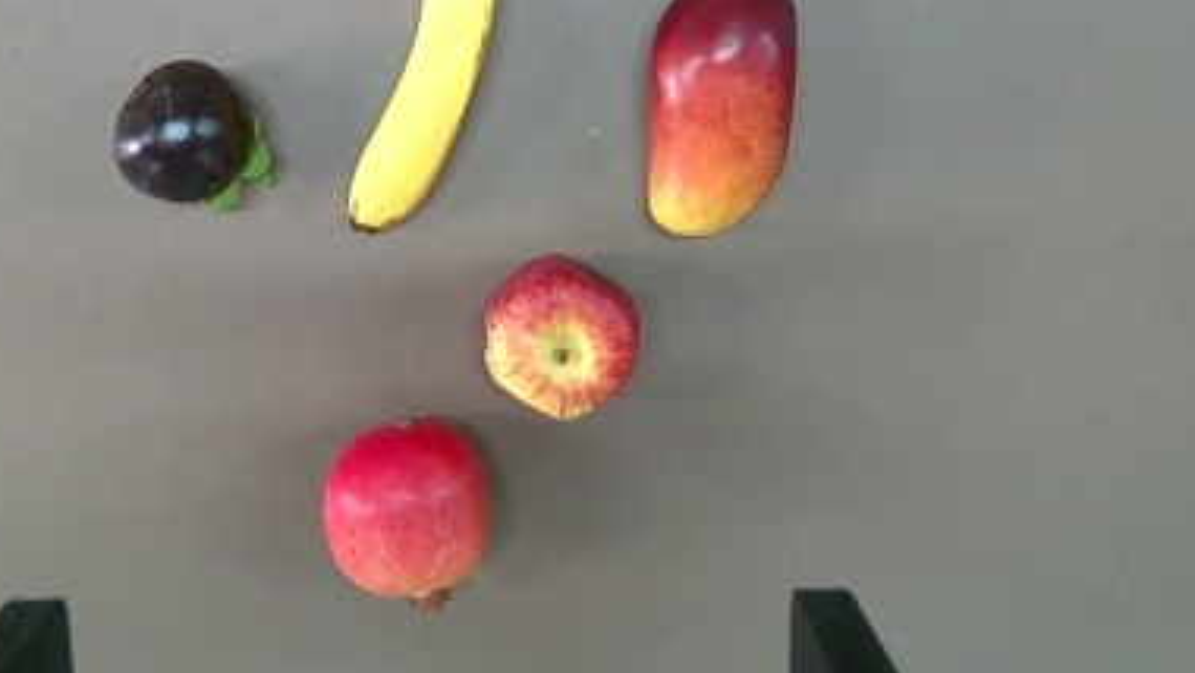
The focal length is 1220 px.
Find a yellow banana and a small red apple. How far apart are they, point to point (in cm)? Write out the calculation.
Yellow banana: at (429, 7), depth ≈ 53.4 cm
Small red apple: at (561, 341), depth ≈ 52.3 cm
Difference in the image plane ≈ 15.5 cm
Depth difference = 53.4 − 52.3 = 1.1 cm
Distance = √(difference in the image plane² + depth difference²) = √(15.5² + 1.1²) = 15.5 cm
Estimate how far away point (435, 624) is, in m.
0.608
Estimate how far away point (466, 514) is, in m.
0.547
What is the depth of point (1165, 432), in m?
0.590
